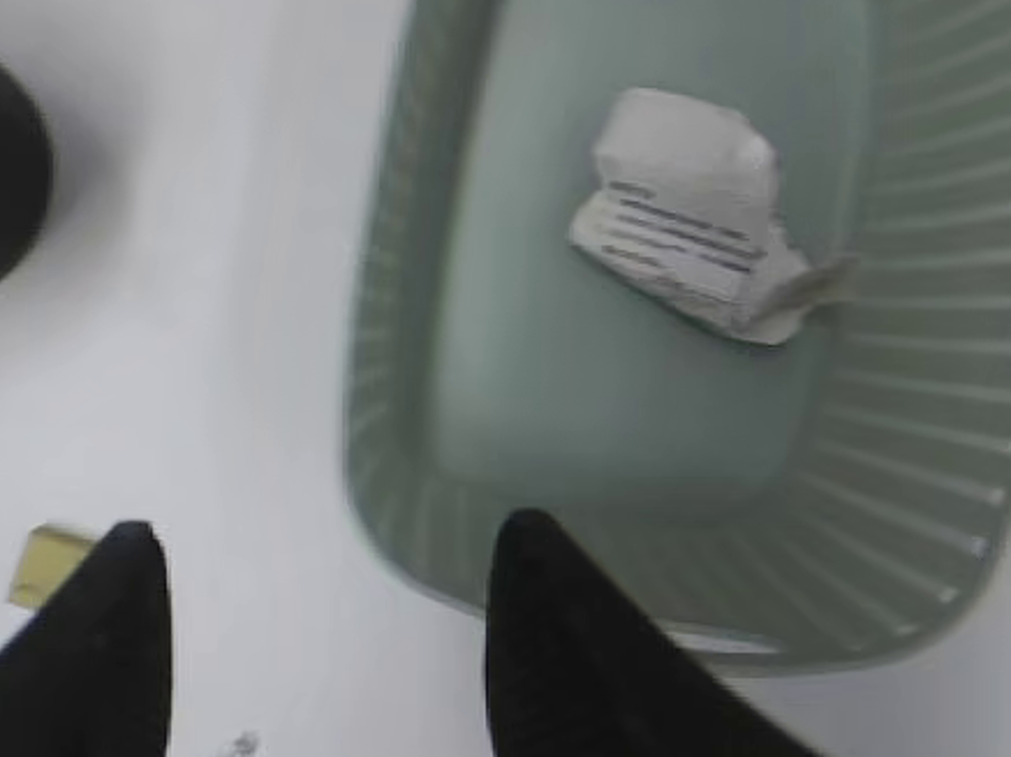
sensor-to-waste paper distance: 30.3 centimeters
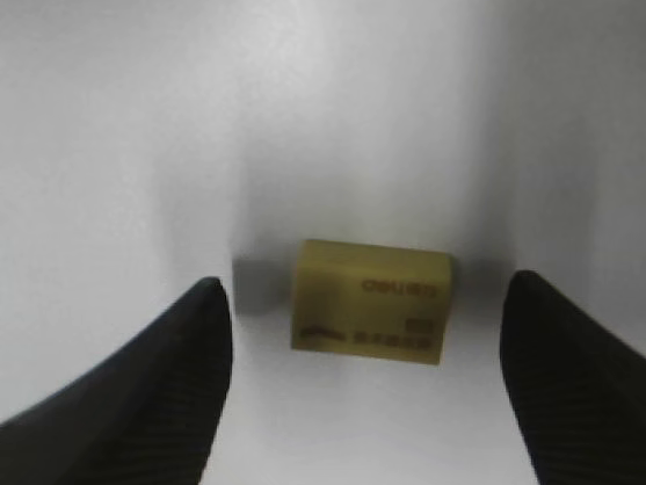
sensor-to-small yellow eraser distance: 11.4 centimeters
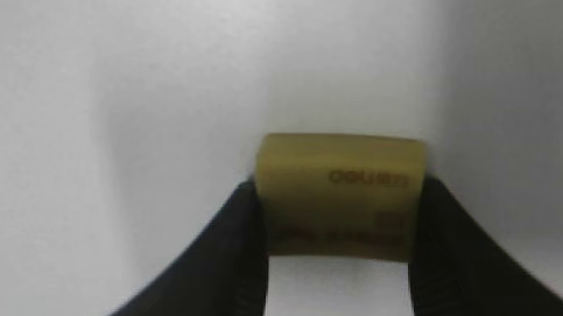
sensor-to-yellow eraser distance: 10.5 centimeters
